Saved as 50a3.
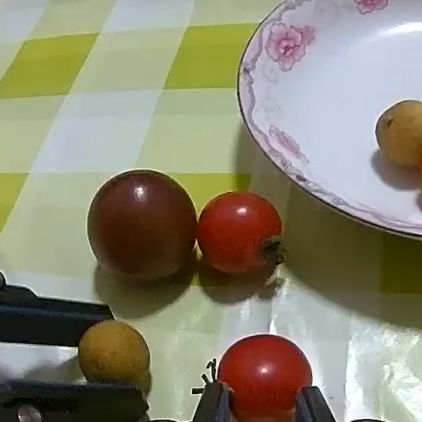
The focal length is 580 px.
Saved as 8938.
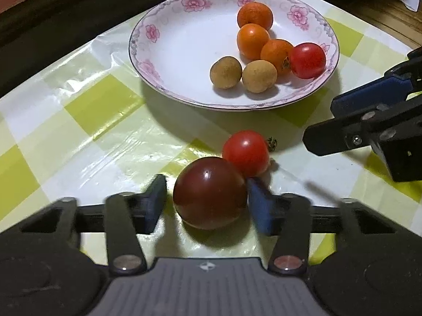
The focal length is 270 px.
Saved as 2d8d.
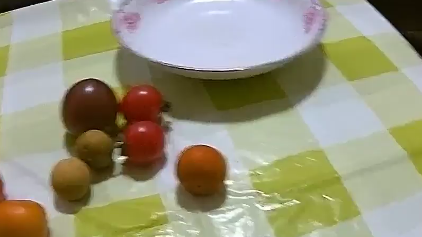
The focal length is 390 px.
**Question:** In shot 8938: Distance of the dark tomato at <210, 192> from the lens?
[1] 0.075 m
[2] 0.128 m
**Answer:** 2

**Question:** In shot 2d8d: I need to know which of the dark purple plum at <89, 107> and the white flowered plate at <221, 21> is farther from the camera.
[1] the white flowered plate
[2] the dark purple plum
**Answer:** 1

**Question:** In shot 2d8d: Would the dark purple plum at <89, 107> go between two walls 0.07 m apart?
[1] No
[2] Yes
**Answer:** 2

